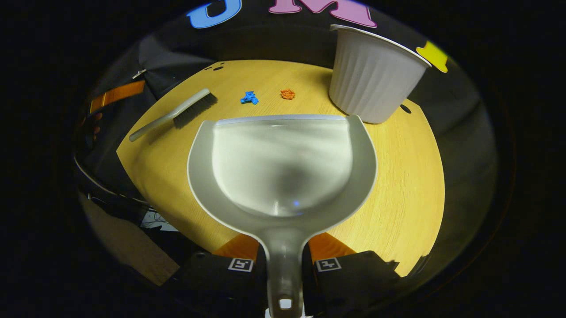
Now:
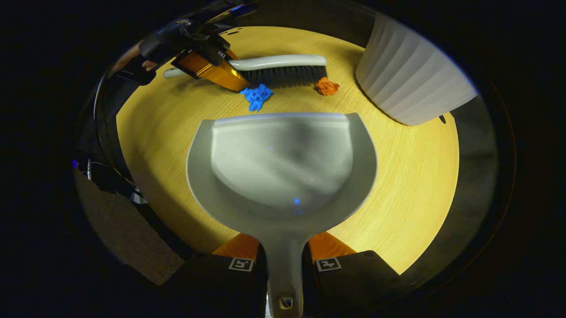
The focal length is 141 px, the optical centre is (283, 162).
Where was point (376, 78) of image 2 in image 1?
[345, 92]
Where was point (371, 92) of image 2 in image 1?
[344, 106]
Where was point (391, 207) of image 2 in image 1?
[387, 184]
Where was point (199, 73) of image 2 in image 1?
moved
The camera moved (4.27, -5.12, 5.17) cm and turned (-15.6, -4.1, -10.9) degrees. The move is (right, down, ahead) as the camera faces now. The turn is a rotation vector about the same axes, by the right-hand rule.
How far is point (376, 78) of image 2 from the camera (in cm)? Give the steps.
Match in image 1: (345, 92)
Lens distortion: too large to triangulate
Depth by eye ≈ 15.2 cm
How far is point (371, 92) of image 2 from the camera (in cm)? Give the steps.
Match in image 1: (344, 106)
Lens distortion: too large to triangulate
Depth by eye ≈ 18.6 cm
